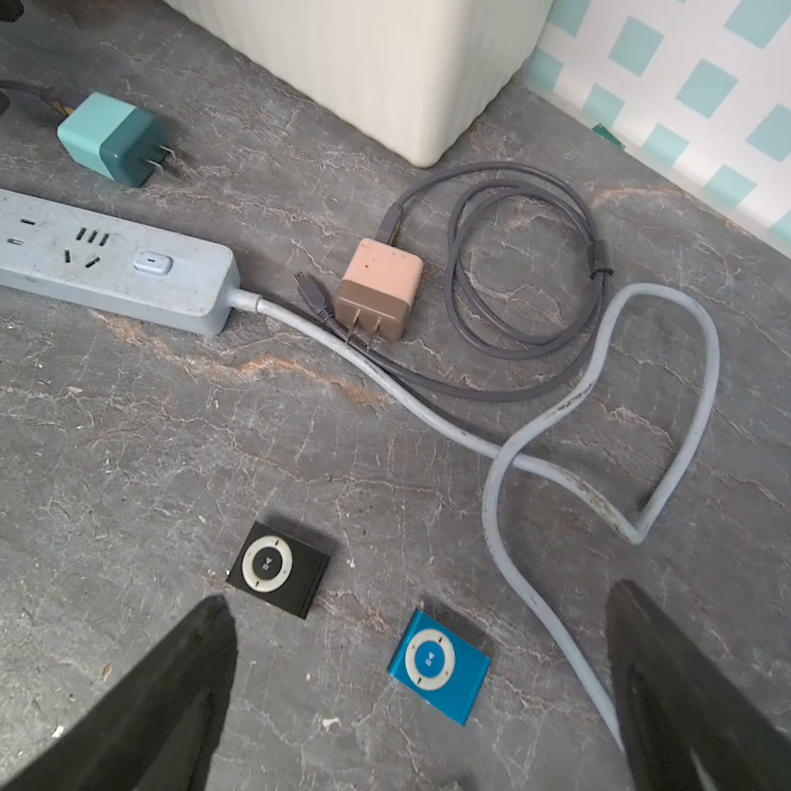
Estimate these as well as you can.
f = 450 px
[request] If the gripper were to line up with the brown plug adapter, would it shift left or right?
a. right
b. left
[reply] b. left
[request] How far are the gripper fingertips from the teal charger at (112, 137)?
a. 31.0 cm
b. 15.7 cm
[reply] a. 31.0 cm
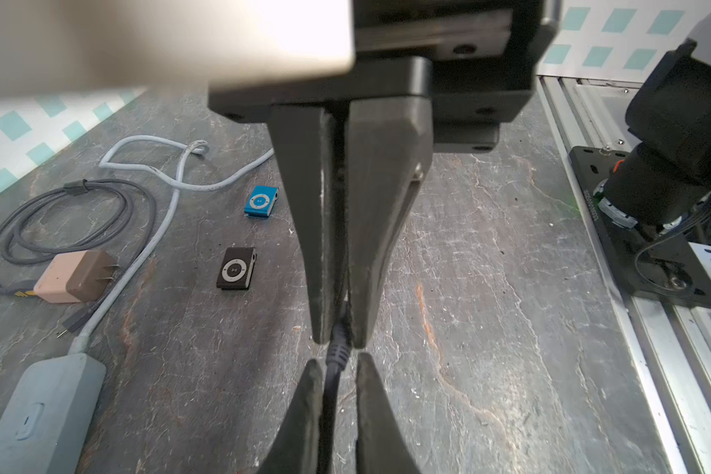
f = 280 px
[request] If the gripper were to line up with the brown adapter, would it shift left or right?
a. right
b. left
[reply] b. left
